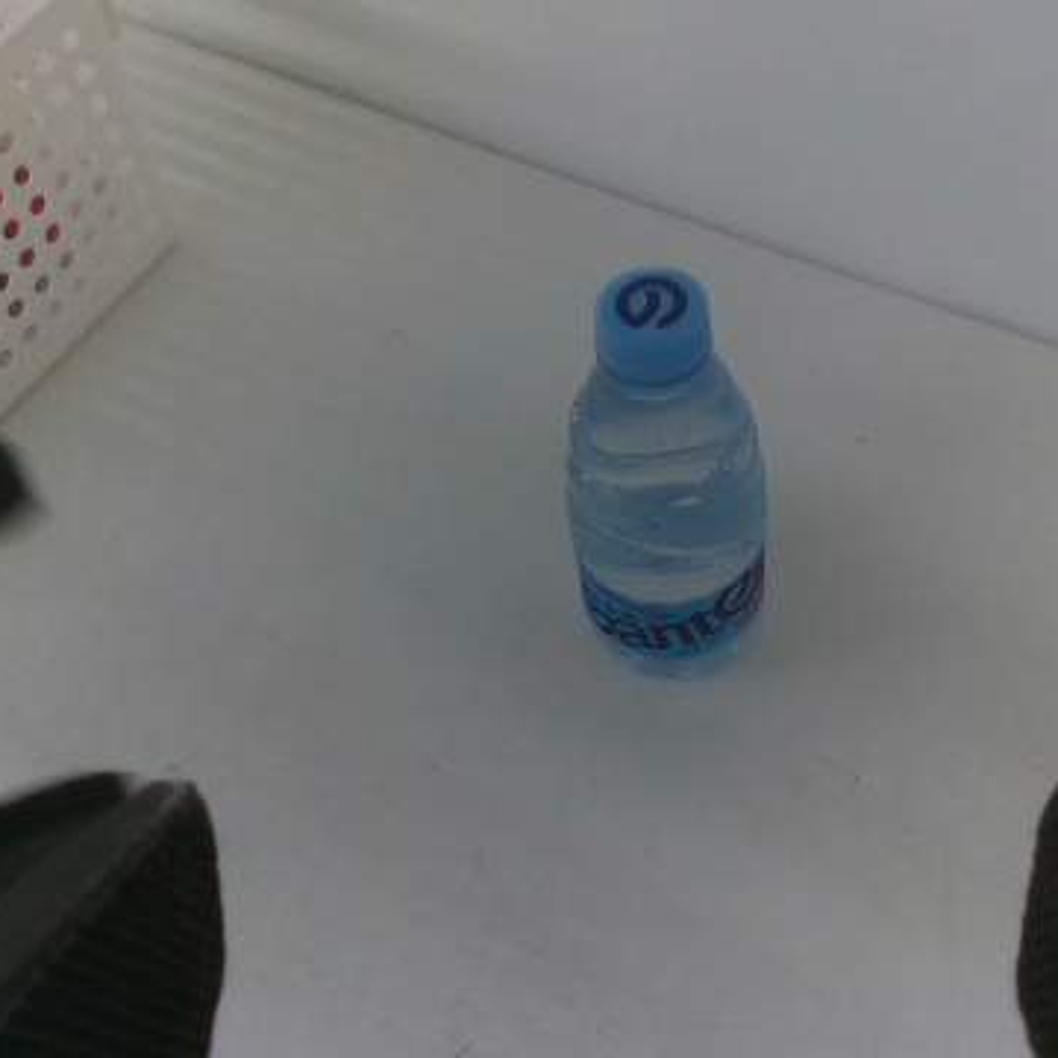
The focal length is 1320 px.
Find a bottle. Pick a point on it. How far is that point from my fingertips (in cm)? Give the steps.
Where the fingertips would meet: at (612, 894), depth ≈ 11.9 cm
Bottle: at (662, 436), depth ≈ 36.6 cm
Ahead = object depth - fingertip depth = 36.6 - 11.9 = 24.7 cm
Right of the fingertips ≈ 2.9 cm
Down from the fingertips ≈ -6.0 cm
Distance = sqrt(ahead^2 + right^2 + down^2) = sqrt(24.7^2 + 2.9^2 + (-6.0)^2) = 25.6 cm
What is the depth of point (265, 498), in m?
0.533
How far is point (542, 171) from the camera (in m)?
0.631
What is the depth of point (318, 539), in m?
0.520
